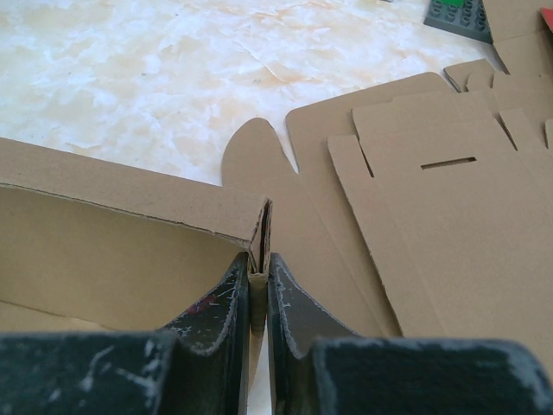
Q: So how far away from us is the spot at (115, 271) in this picture in inches? Return JSON.
A: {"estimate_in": 7.0}
Q: If I'm looking through this camera, how far away is the spot at (33, 278) in inches? Return JSON.
A: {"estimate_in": 7.6}
Q: Which of these is closer to the viewer: the spot at (489, 39) or the spot at (72, 343)? Return JSON.
A: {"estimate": "spot at (72, 343)"}
Q: what is distance of the spot at (232, 271) to the camera
[inches] Return JSON.
A: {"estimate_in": 4.7}
Q: Which would the camera see as farther away: the spot at (508, 72) or the spot at (281, 288)? Return JSON.
A: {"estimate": "spot at (508, 72)"}
